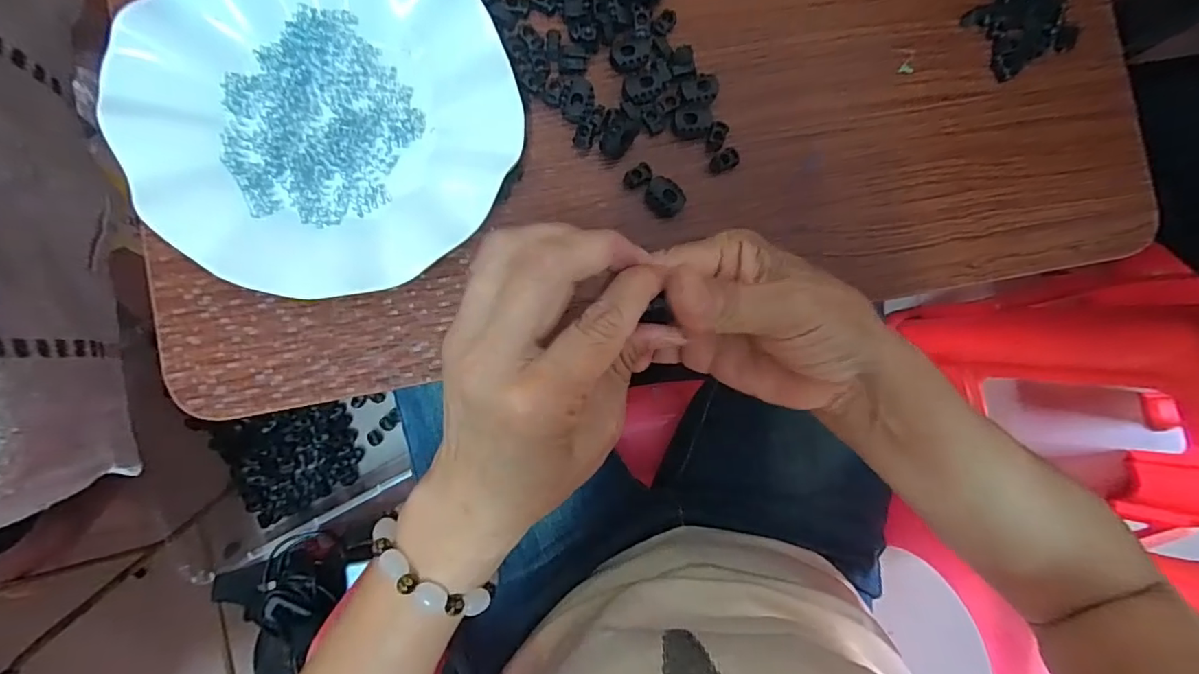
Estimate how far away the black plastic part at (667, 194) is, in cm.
30.5
